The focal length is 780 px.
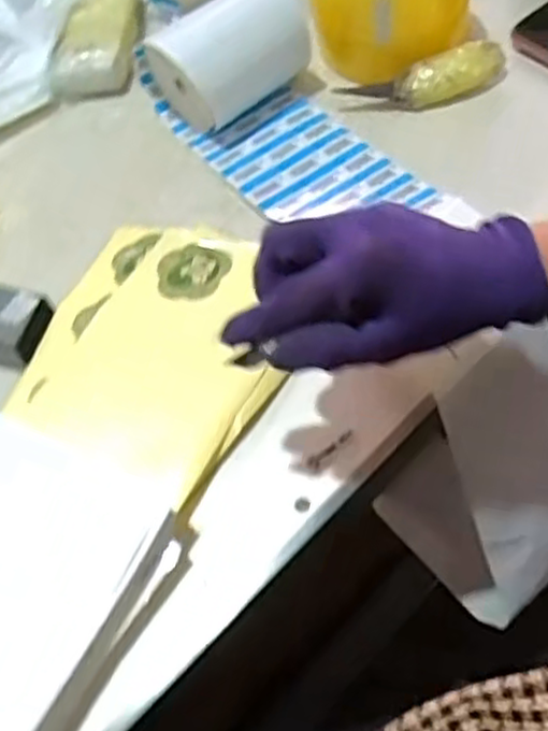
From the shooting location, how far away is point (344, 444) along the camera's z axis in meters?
0.492

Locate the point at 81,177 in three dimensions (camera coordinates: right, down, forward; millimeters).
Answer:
(-156, -155, 646)

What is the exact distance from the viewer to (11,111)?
0.683 m

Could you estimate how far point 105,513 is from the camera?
0.476 meters

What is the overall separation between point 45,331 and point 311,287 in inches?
9.55

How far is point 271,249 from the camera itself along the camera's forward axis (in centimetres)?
39.8

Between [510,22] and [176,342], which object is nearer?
[176,342]

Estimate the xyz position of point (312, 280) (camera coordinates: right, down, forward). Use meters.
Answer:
(0.019, -0.043, 0.383)

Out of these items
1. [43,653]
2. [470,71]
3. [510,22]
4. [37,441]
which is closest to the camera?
[43,653]

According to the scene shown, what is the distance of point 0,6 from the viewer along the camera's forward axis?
2.450 feet

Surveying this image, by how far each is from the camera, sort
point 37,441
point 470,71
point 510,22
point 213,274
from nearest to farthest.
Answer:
point 37,441 → point 213,274 → point 470,71 → point 510,22

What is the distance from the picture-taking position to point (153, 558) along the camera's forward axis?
0.458 meters

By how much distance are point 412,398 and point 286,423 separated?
8.2 cm

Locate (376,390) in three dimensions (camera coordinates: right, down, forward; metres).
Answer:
(0.065, 0.015, 0.494)

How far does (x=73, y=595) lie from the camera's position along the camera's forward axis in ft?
1.503

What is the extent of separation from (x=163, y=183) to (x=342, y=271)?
0.295 m

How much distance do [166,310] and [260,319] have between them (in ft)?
0.527

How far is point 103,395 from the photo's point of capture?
52.3 centimetres

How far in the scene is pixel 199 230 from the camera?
1.939ft

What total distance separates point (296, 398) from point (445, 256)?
6.35 inches

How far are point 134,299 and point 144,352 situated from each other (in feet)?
0.140

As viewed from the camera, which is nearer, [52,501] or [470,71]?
[52,501]

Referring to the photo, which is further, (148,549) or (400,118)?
(400,118)
